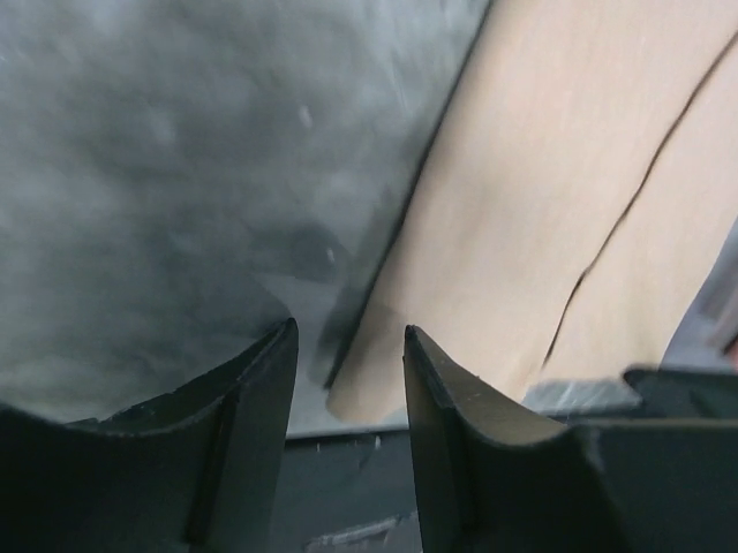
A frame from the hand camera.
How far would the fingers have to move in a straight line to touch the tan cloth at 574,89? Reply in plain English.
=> The tan cloth at 574,89 lies roughly 11.4 cm from the fingertips.
